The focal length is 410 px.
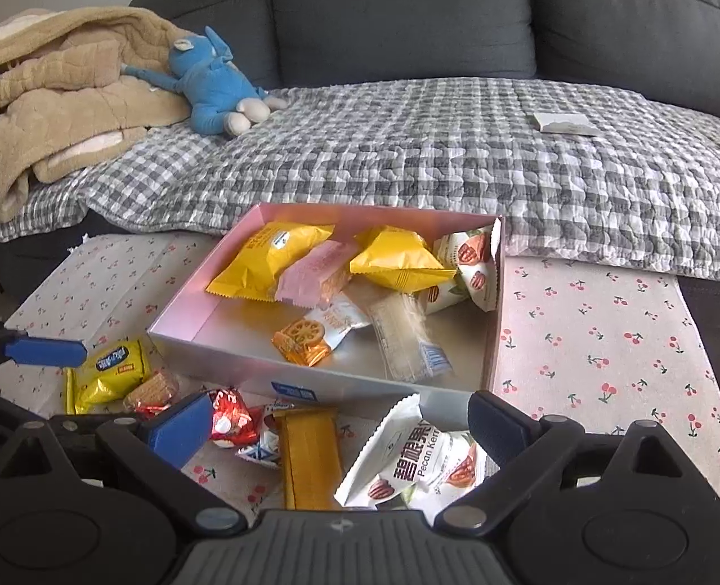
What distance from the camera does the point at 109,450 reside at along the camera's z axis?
7.0cm

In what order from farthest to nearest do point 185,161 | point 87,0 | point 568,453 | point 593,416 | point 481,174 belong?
point 87,0
point 185,161
point 481,174
point 593,416
point 568,453

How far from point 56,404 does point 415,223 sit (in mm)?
382

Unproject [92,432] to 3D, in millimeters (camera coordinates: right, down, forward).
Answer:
(-63, 33, 80)

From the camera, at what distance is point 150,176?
22.88 inches

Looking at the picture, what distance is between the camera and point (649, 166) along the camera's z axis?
36.3 centimetres

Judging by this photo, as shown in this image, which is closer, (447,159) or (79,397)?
(79,397)

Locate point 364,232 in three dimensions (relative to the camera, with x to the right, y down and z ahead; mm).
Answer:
(4, -53, 369)

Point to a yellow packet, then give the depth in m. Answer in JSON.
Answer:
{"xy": [113, 366], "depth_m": 0.309}

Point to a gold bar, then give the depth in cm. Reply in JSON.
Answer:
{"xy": [313, 456], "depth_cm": 22.0}

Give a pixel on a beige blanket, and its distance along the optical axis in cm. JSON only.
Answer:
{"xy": [40, 90], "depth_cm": 64.7}

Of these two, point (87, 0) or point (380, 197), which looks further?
point (87, 0)

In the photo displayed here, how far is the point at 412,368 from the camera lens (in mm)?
267

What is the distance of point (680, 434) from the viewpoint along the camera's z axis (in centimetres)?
21.5

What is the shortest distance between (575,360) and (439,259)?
0.428ft

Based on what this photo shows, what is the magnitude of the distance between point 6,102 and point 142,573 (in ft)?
3.58

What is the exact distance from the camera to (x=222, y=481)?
238mm

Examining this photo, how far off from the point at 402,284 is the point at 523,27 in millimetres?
739

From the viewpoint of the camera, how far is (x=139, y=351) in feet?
1.08

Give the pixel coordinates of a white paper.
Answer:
(566, 122)

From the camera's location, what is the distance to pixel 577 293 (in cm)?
33.8

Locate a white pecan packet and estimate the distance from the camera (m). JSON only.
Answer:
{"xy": [417, 461], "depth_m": 0.193}
